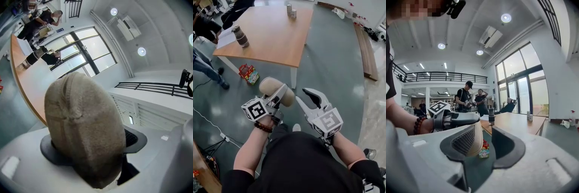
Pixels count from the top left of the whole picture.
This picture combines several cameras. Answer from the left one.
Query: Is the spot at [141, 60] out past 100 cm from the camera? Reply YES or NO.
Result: YES.
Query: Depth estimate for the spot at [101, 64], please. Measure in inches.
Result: 135.7
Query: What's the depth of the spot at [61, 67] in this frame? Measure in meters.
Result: 2.750
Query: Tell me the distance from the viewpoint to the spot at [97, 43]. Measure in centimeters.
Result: 306.2
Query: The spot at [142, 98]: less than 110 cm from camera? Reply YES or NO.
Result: NO.
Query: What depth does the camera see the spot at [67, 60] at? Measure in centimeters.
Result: 273.5
